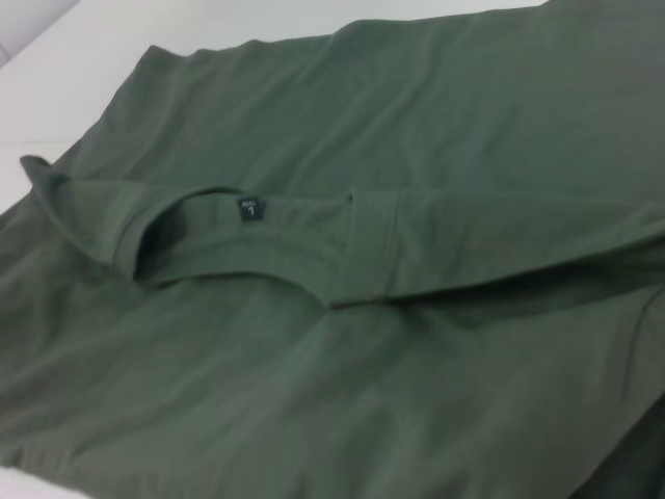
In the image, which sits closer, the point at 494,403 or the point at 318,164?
the point at 494,403

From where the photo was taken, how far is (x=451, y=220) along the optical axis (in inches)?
13.07

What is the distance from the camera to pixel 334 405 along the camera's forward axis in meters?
0.28

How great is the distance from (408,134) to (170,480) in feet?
0.84

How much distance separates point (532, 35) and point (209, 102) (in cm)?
28.0

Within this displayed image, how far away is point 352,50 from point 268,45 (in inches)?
4.36

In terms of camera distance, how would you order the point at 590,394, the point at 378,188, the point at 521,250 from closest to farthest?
1. the point at 590,394
2. the point at 521,250
3. the point at 378,188

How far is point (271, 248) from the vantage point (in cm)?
37.4

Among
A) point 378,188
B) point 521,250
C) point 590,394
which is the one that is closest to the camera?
point 590,394

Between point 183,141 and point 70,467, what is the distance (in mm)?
295

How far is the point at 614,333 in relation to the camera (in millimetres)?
255

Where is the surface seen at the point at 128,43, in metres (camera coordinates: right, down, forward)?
(-0.256, -0.256, 0.775)

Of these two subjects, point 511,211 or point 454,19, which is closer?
point 511,211

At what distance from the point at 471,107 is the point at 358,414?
0.23 m

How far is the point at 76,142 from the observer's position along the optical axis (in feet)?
1.98

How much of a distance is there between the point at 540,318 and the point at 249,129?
12.07 inches

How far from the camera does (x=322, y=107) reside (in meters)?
0.49

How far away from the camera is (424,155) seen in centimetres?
39.5

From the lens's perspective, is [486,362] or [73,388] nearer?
[486,362]

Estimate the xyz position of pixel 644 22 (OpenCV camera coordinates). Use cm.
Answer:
(19.9, -15.0, 41.2)

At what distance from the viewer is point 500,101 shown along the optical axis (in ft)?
1.33

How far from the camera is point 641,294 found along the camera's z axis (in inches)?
10.34

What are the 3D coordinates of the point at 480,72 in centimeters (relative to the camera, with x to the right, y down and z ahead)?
(9.9, -12.6, 44.1)
